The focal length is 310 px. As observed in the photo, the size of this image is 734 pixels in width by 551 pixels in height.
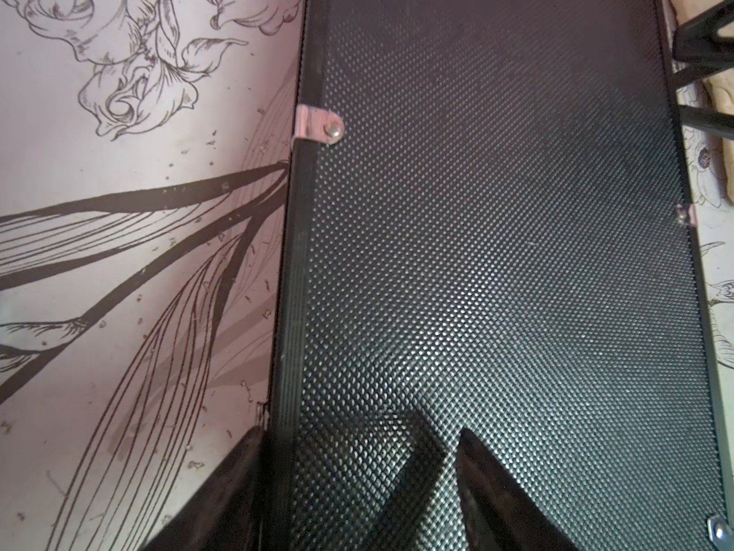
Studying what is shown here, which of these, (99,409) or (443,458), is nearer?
(443,458)

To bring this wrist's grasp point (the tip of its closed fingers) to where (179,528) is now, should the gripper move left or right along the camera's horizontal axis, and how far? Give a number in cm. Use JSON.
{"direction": "left", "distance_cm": 3.2}

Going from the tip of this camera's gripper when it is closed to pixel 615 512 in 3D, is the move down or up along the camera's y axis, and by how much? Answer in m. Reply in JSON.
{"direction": "down", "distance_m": 0.030}

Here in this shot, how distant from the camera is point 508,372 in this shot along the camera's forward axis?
0.109 metres

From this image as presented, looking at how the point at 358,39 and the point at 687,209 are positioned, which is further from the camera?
the point at 687,209

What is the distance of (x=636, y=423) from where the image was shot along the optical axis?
0.122 meters

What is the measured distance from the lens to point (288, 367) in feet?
0.287

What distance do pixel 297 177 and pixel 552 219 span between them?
102 mm

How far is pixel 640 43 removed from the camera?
0.540 feet

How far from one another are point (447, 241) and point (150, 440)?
139 mm

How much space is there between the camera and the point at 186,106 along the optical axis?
147 mm

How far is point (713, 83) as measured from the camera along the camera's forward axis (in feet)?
0.947

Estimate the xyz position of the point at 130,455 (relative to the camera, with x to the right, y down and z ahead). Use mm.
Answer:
(-94, 67, 123)

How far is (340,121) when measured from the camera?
10.2 centimetres

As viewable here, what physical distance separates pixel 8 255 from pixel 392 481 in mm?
163

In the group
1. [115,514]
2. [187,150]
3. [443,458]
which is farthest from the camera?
[187,150]

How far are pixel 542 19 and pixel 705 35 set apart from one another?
79mm

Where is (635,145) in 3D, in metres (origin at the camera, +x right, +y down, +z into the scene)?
(0.131, -0.059, 0.150)

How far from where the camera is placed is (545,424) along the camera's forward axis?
0.359ft

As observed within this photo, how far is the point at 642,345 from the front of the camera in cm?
13.0

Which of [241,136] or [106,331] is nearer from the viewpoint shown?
[106,331]

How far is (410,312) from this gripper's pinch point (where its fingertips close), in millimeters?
41

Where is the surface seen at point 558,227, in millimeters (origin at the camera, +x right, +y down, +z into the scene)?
(78, -18, 126)

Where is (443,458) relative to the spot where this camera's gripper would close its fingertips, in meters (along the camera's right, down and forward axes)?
(0.025, 0.004, 0.001)

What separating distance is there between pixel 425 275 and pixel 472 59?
0.087 metres

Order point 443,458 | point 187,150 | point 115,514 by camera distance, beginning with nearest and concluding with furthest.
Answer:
point 443,458
point 115,514
point 187,150

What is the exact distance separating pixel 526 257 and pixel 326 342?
8.2 centimetres
